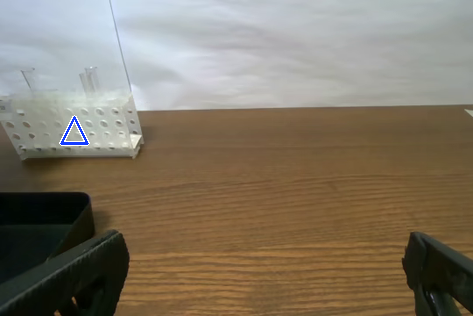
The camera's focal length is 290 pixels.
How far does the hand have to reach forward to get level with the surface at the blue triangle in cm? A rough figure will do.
about 32 cm
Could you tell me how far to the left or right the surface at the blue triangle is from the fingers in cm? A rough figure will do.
left 30 cm
